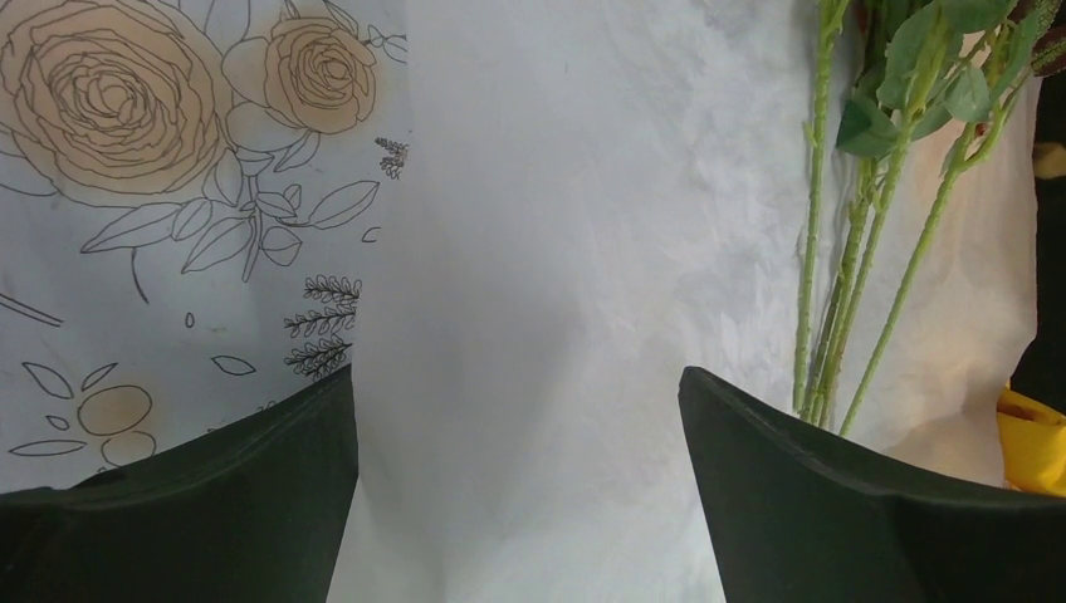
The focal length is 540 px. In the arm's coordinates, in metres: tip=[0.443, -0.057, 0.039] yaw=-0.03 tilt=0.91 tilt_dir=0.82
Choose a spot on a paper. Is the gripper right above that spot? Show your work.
Paper: at (586, 269)
Where the gripper would land: (465, 348)
Error right in the picture: about 0.051 m
Error up in the picture: about 0.020 m
Picture right, in the arm's axes = (cos(yaw), sin(yaw)) = (cos(-0.03), sin(-0.03)) = (1.000, -0.030)
Picture up, in the arm's axes = (-sin(yaw), cos(yaw)) = (0.030, 1.000)
Move = error right * picture right + error up * picture up = 0.051 * (1.000, -0.030) + 0.020 * (0.030, 1.000) = (0.052, 0.018) m
Goal = tip + move = (0.443, -0.057) + (0.052, 0.018) = (0.495, -0.039) m
Length of the move = sqrt(0.052^2 + 0.018^2) = 0.055 m
Lined up (within 0.02 m)? 0.055 >= 0.02, so no
